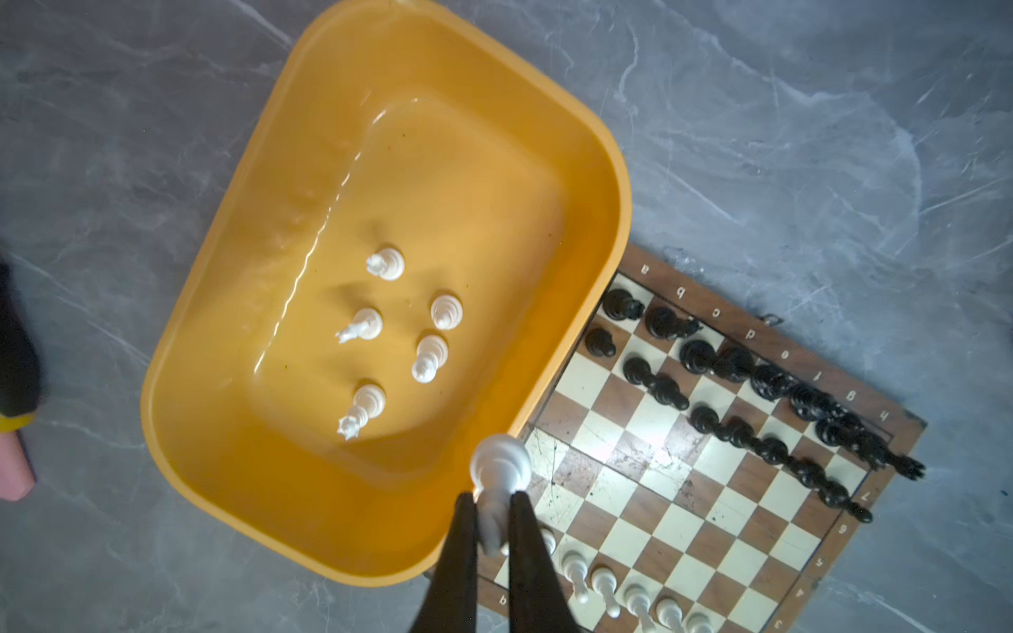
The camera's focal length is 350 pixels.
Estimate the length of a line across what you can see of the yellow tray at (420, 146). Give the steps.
Physical span: about 24.5 cm
Opposite edges: (245, 533), (513, 54)
Apparent span = sqrt((513 - 245)^2 + (533 - 54)^2) = 549 px
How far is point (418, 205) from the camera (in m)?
0.216
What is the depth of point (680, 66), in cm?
21.2
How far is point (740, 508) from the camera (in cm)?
23.1
